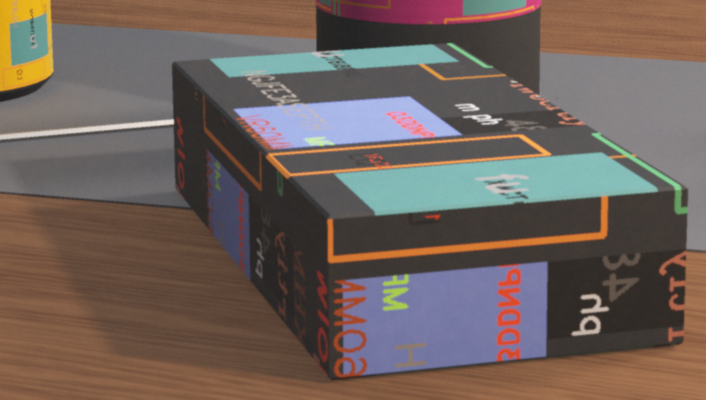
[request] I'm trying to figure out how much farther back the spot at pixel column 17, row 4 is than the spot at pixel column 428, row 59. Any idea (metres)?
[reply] 0.122 meters
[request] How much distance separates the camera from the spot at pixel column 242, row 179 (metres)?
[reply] 0.632 meters
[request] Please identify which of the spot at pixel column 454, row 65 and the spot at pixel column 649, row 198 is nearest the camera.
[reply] the spot at pixel column 649, row 198
